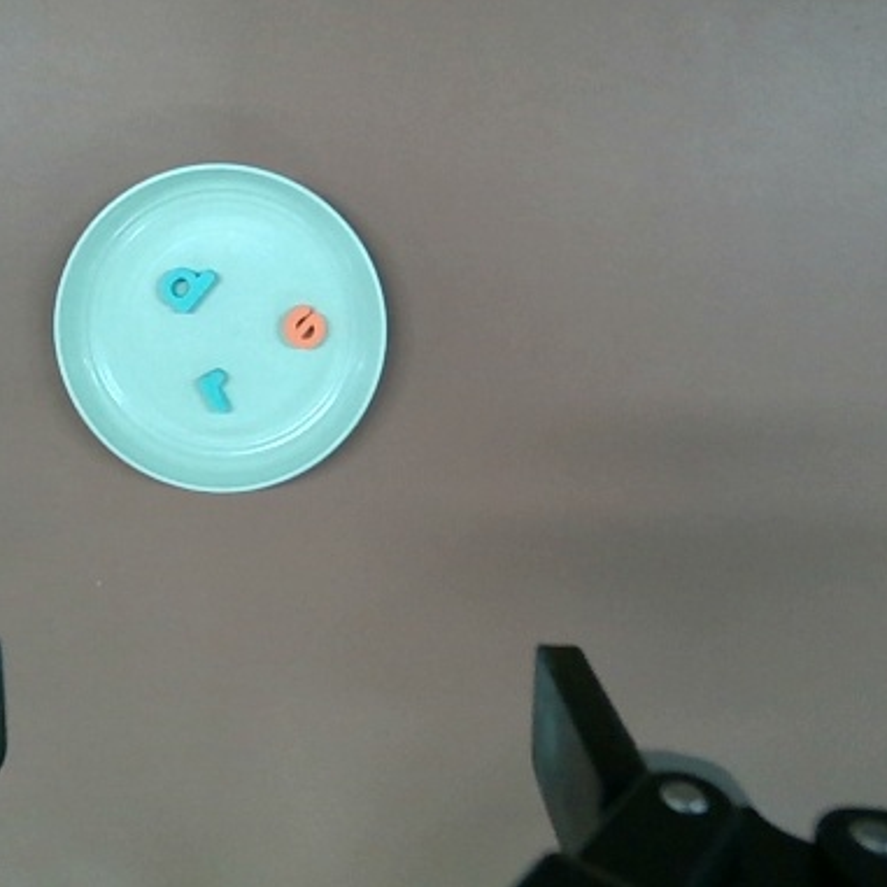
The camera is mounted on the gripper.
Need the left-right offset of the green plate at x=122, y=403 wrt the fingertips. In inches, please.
That's 4.7 in left.
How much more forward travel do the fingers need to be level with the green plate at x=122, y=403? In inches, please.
Roughly 15.6 in.
